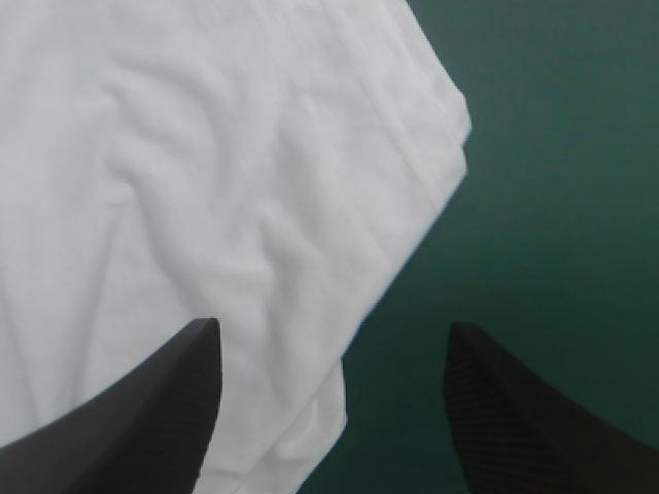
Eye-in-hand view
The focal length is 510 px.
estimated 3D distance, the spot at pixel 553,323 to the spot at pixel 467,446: 14.4 centimetres
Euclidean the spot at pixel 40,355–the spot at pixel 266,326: 10.0 centimetres
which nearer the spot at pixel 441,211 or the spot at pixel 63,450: the spot at pixel 63,450
